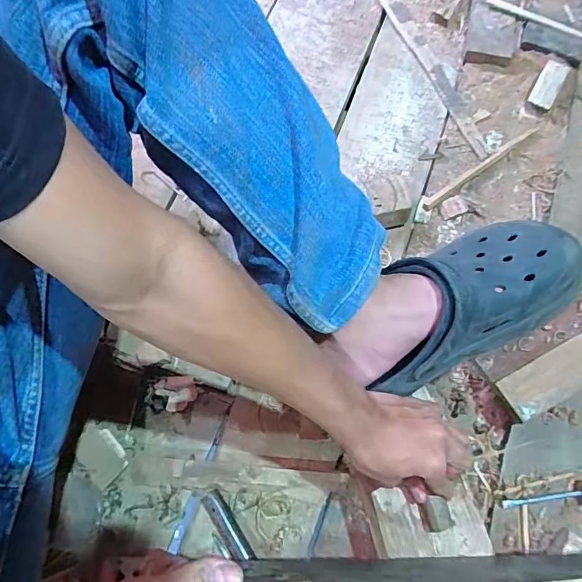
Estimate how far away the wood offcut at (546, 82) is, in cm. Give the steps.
Edges: (561, 62), (536, 108)
Physical size ~ 8.2 cm
Apparent size = sqrt((561 - 536)**2 + (108 - 62)**2) = 52 px
Focal length ~ 450 px
Depth = focal length * physical size / apparent size = 450 * 8.2 / 52 = 71.0 cm
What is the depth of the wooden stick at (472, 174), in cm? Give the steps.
Edges: (424, 208), (537, 128)
Physical size ~ 20.3 cm
Apparent size = sqrt((537 - 424)**2 + (208 - 128)**2) = 138 px
Depth = focal length * physical size / apparent size = 450 * 20.3 / 138 = 66.2 cm
